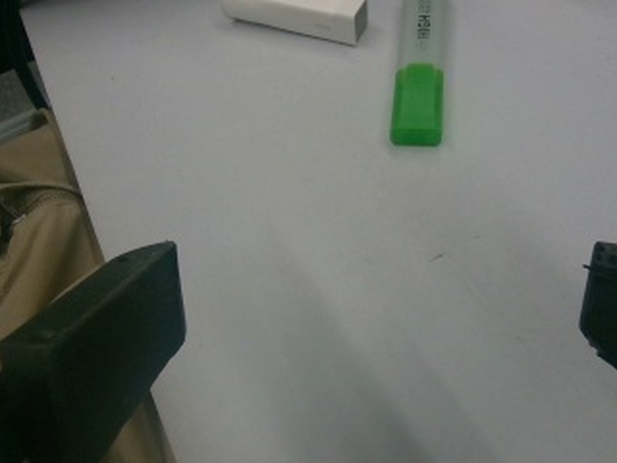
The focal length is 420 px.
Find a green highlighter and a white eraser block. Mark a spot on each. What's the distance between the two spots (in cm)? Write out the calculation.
Green highlighter: pixel (421, 74), depth ≈ 20.2 cm
White eraser block: pixel (332, 20), depth ≈ 23.1 cm
Gap across the image ≈ 6.0 cm
Depth gap = 23.1 - 20.2 = 2.9 cm
Straight-line distance = √(gap across the image² + depth gap²) = √(6.0² + 2.9²) = 6.7 cm
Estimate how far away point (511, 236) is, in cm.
16.9
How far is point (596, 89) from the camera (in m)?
0.20
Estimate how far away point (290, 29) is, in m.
0.25
